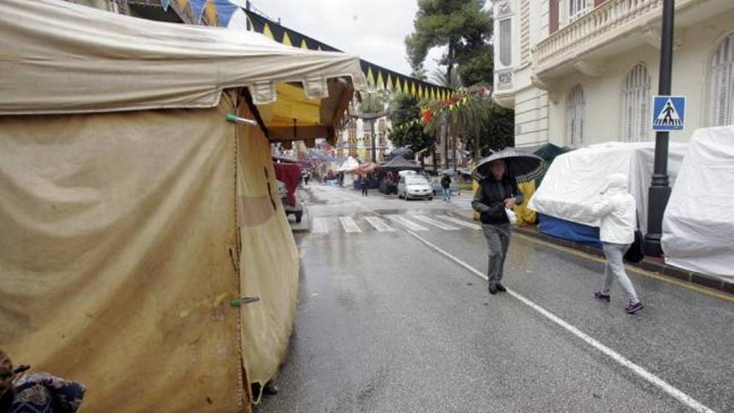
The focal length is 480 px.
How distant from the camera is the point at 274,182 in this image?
19.1 feet

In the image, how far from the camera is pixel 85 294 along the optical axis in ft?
9.80

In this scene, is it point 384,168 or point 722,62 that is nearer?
point 722,62

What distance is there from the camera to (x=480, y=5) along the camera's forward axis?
40.7 m

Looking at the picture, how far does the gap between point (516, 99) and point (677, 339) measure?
56.9ft

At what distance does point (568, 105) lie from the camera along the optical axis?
55.3 feet

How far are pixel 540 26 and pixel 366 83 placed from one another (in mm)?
16498

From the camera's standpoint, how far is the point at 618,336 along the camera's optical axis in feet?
15.7

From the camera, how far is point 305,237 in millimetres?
13766

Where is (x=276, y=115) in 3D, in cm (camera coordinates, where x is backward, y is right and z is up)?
(-596, -114, 114)

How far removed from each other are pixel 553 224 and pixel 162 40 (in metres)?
10.4

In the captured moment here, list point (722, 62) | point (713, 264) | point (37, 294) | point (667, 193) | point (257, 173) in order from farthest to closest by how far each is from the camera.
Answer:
1. point (722, 62)
2. point (667, 193)
3. point (713, 264)
4. point (257, 173)
5. point (37, 294)

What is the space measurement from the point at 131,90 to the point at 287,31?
7.29 m

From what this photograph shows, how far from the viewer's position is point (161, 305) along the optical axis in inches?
122

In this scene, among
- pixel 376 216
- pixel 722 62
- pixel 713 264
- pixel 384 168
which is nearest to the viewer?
pixel 713 264

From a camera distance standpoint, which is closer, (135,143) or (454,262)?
(135,143)

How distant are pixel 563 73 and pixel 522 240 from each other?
24.1ft

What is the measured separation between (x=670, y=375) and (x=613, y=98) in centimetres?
1230

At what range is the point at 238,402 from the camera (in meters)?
3.22

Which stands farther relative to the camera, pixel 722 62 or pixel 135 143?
pixel 722 62

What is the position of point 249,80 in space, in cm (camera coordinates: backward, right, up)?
(-318, -78, 84)

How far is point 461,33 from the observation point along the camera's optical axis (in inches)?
1615

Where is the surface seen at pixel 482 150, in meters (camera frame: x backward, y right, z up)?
(-43.38, 10.55, 5.10)
